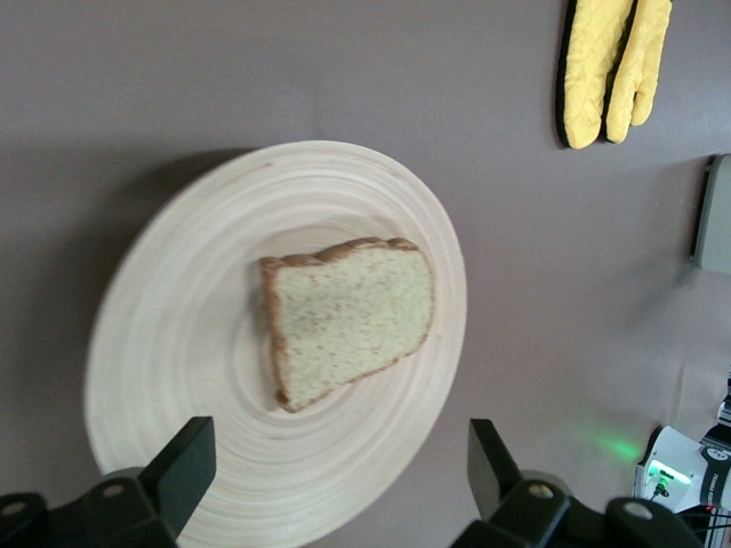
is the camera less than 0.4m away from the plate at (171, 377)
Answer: yes
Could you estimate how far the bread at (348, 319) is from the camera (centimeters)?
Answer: 33.9
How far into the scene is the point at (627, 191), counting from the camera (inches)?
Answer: 27.5
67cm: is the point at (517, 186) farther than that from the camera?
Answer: no
